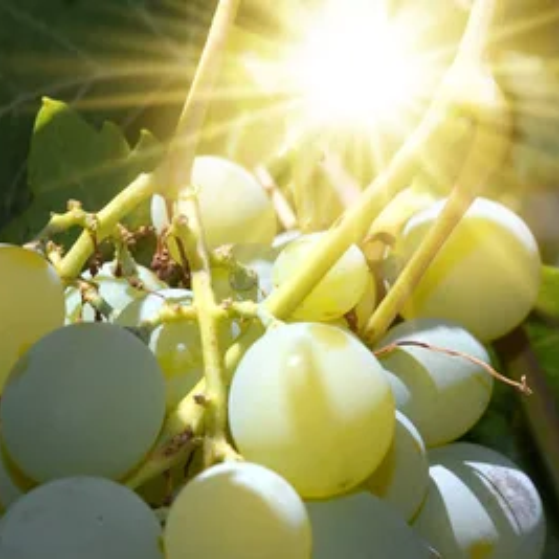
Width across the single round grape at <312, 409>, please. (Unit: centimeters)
1.8
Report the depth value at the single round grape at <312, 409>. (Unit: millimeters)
198
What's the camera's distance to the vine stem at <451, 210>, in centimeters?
21.7
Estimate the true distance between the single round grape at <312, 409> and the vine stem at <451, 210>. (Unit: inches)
1.3
